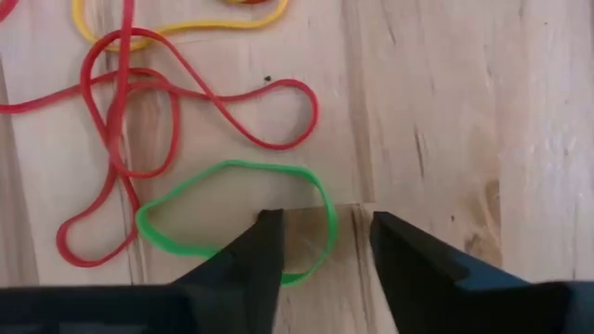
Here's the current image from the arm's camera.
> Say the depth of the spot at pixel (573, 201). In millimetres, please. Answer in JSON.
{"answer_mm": 99}
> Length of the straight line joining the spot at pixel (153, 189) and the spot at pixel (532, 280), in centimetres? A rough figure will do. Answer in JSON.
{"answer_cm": 14}
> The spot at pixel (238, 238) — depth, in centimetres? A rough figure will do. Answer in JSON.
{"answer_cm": 8}
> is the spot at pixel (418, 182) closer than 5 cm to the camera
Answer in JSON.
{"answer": false}
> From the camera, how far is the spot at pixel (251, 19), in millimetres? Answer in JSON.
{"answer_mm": 101}
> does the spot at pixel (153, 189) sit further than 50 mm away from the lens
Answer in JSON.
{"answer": true}
